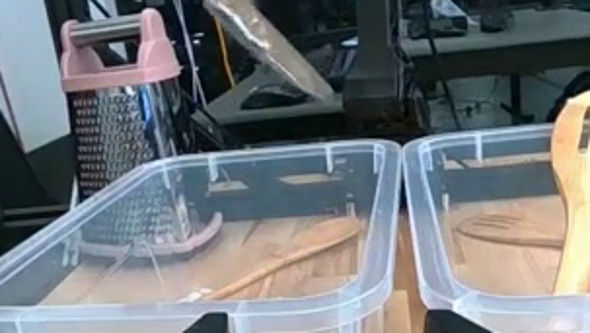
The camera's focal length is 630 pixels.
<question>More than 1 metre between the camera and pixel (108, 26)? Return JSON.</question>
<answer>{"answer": false}</answer>
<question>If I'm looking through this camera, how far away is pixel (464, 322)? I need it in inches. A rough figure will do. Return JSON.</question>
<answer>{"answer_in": 4}</answer>
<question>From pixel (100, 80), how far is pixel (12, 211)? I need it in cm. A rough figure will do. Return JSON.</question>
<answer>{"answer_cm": 36}</answer>
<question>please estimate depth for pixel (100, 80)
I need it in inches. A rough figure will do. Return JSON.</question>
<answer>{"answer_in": 26}</answer>
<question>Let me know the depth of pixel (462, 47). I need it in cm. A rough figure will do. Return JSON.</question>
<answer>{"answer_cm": 125}</answer>
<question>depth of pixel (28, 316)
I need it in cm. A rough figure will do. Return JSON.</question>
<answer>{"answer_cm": 23}</answer>
